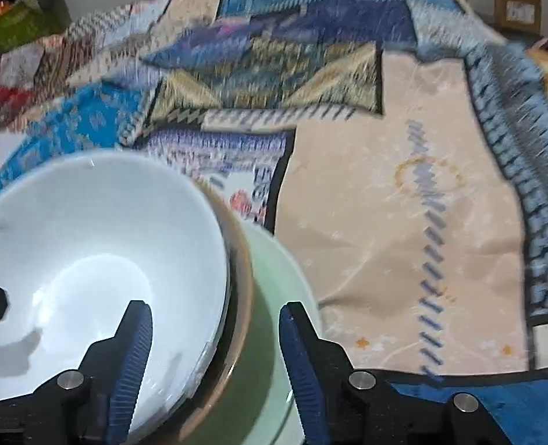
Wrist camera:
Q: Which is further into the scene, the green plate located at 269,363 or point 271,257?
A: point 271,257
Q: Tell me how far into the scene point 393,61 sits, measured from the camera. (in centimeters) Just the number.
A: 30.7
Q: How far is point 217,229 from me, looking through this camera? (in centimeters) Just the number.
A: 13.4
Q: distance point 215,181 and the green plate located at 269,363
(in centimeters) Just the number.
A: 13.6
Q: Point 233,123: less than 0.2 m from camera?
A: Nope.
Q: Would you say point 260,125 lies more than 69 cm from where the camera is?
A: Nope.
